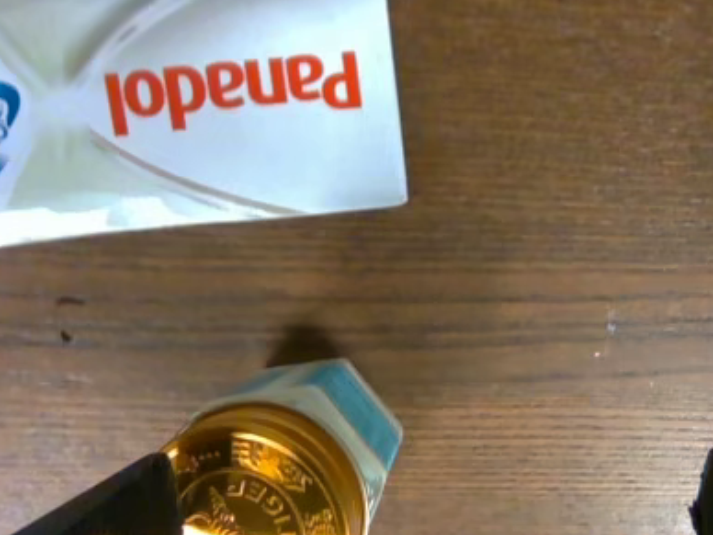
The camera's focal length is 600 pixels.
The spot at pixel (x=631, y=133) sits 14.5 cm from the camera.
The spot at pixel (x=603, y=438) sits 15.4 cm from the camera.
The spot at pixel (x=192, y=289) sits 15.4 cm from the camera.
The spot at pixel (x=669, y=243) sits 14.8 cm from the camera.
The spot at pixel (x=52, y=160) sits 12.3 cm from the camera.
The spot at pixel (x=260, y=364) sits 15.5 cm from the camera.
